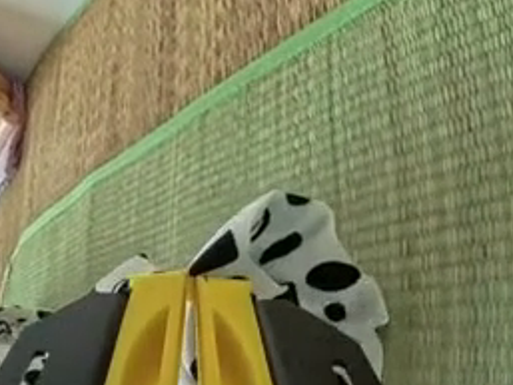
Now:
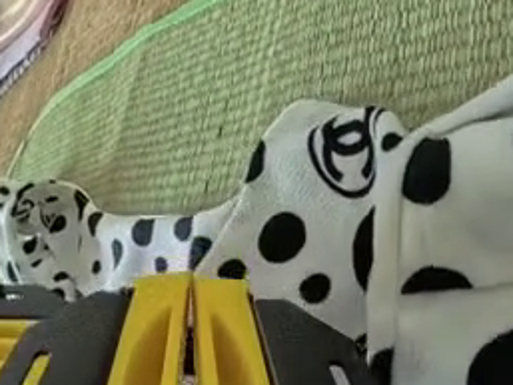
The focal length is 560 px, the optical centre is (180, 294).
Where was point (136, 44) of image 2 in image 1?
[85, 189]
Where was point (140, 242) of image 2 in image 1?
hidden
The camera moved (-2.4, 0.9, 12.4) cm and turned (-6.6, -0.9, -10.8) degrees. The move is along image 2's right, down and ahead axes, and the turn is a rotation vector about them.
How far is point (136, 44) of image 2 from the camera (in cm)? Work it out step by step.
Same point in image 1: (85, 189)
Lens distortion: too large to triangulate
Estimated depth ≈ 39.5 cm
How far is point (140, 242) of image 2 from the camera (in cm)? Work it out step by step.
Same point in image 1: hidden, so can't triangulate
Estimated depth ≈ 30.0 cm
